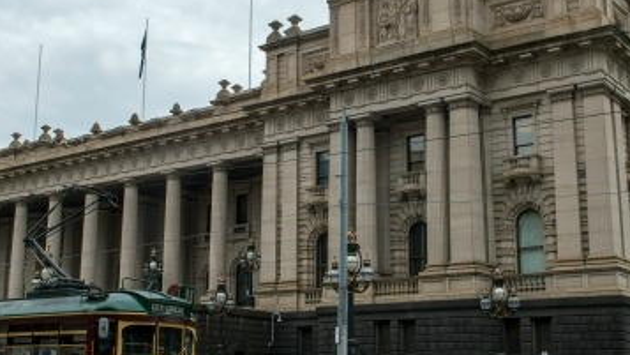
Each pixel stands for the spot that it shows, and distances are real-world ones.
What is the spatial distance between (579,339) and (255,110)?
22.4 metres

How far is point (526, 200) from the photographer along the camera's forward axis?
4240cm

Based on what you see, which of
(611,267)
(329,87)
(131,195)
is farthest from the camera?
(131,195)

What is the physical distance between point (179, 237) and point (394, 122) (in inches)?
688

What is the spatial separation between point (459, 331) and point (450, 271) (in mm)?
2649

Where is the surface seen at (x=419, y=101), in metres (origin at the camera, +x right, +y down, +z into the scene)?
(4.83, -3.53, 44.34)

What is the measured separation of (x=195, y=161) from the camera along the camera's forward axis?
57550 mm

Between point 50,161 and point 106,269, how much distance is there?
8572 mm

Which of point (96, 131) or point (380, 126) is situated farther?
point (96, 131)

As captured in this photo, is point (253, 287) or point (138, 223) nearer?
point (253, 287)

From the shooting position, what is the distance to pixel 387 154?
156ft

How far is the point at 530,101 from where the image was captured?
141ft

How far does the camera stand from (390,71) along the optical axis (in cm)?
4496

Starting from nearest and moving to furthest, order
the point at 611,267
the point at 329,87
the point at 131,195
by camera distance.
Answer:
the point at 611,267
the point at 329,87
the point at 131,195

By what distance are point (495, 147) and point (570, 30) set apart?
6.11m

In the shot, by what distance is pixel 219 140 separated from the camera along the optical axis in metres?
56.5

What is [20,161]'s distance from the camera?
224ft

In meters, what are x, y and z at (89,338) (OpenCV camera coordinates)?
(-4.80, 3.41, 19.72)

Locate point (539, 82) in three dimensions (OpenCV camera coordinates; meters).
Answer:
(9.93, -4.22, 42.65)

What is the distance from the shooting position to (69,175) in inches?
2559

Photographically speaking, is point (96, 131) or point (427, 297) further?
point (96, 131)

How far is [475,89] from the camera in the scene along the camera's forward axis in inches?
1711

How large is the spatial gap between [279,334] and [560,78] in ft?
59.9
